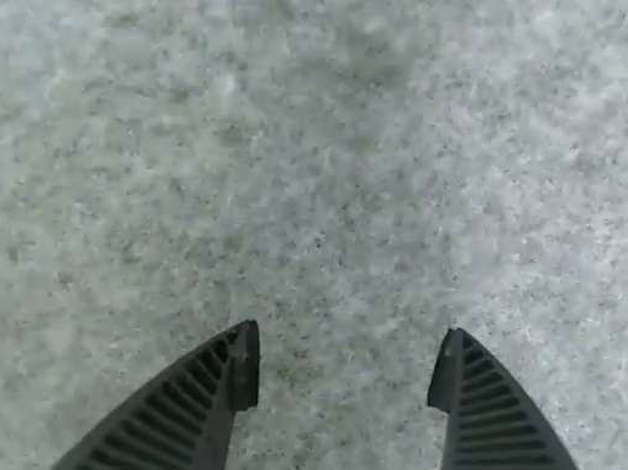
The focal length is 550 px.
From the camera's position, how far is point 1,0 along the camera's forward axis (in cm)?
13.3

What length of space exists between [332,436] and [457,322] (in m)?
0.043

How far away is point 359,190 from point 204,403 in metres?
0.066

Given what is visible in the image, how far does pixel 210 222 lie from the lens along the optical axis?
135mm

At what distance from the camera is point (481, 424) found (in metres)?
0.095

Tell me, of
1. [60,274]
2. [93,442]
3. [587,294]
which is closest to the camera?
[93,442]

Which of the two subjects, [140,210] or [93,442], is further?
[140,210]

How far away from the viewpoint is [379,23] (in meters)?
0.148

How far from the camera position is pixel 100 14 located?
5.39 inches

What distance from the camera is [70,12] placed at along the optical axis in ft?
0.445

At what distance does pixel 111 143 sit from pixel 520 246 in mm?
108

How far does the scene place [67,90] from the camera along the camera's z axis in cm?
13.3

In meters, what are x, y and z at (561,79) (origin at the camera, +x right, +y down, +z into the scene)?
(0.069, -0.043, 0.155)

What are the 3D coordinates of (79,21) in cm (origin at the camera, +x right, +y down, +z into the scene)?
(-5.7, -5.2, 13.6)

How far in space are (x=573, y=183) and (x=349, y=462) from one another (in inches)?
3.75

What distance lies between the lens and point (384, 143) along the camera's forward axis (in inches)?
5.67

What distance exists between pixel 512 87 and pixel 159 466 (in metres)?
0.128

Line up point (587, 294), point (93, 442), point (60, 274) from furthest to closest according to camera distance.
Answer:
point (587, 294)
point (60, 274)
point (93, 442)

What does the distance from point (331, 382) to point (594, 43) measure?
0.120 metres

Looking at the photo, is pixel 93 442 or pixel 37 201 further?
pixel 37 201

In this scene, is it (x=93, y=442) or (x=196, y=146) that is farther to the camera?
(x=196, y=146)

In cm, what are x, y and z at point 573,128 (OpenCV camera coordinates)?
(7.2, -2.9, 15.4)

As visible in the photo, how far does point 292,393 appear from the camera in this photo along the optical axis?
13.3 centimetres
